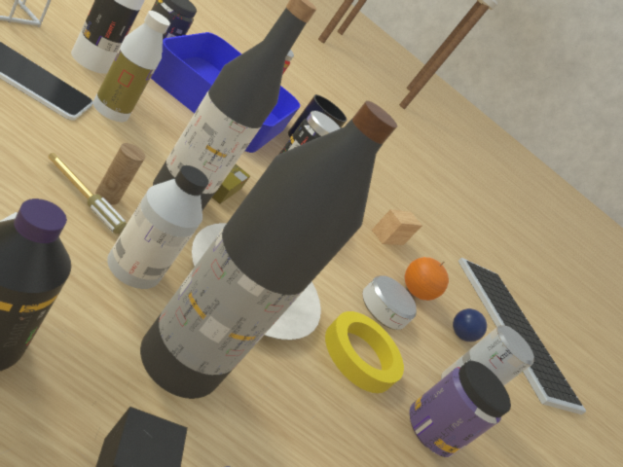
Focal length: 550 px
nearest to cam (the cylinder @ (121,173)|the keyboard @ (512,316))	The cylinder
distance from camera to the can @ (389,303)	808 millimeters
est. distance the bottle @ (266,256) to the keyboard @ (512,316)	844 millimeters
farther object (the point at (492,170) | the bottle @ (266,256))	The point at (492,170)
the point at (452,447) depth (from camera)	660 millimeters
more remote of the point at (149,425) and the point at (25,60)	The point at (25,60)
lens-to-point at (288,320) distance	676 millimeters
